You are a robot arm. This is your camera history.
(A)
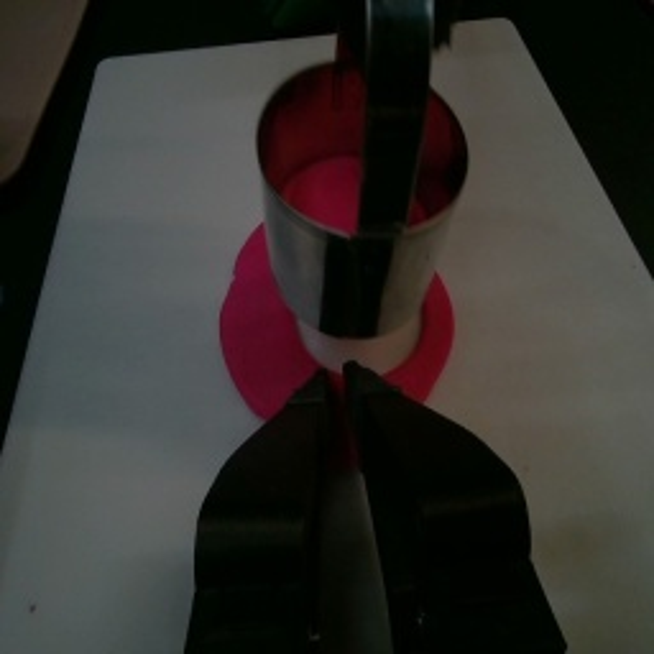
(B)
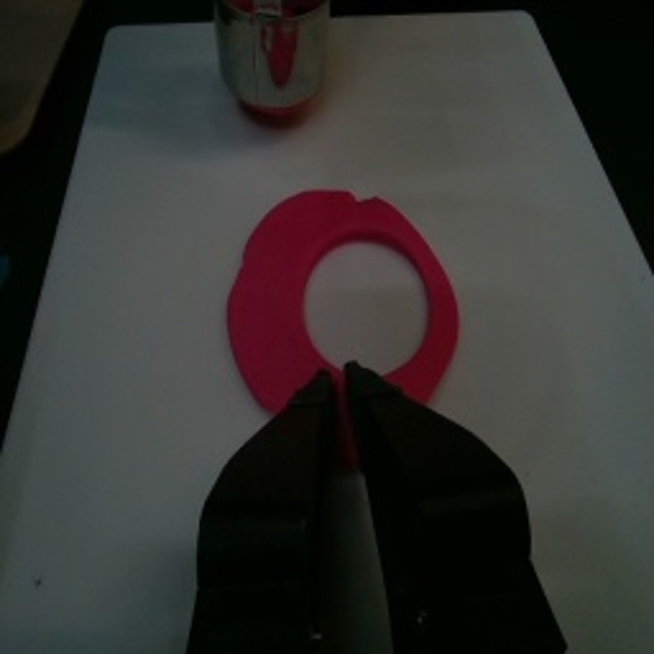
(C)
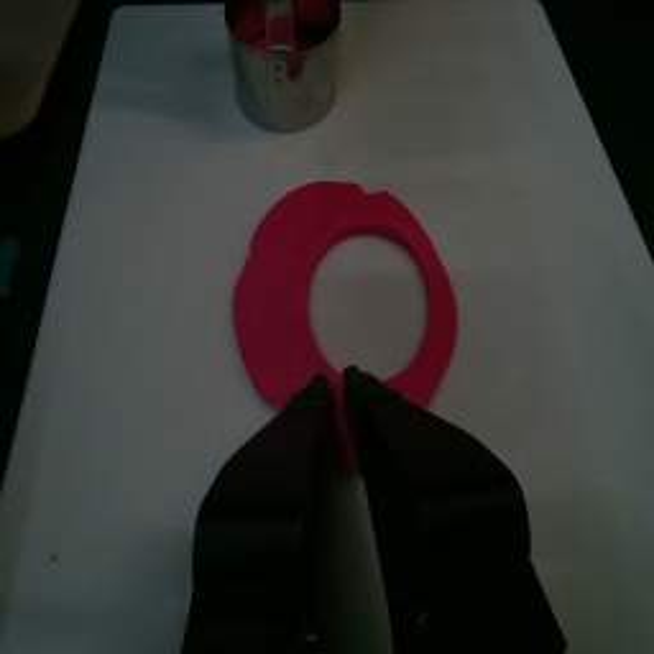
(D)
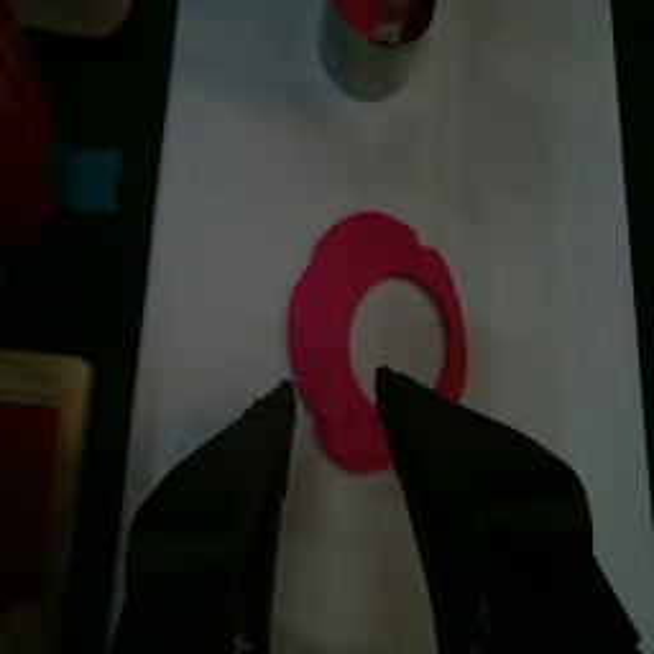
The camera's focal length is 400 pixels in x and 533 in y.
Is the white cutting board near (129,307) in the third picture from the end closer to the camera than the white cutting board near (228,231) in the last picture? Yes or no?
yes

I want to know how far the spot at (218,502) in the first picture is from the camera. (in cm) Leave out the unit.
7.5

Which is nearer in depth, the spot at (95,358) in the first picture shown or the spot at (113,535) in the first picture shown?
spot at (113,535) in the first picture shown

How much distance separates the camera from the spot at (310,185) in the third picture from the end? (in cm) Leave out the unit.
19.3

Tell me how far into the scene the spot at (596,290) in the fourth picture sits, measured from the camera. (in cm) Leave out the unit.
25.1

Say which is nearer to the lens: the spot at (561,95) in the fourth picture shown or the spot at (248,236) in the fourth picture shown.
spot at (248,236) in the fourth picture shown

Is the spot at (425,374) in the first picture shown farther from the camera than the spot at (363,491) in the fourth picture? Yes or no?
no

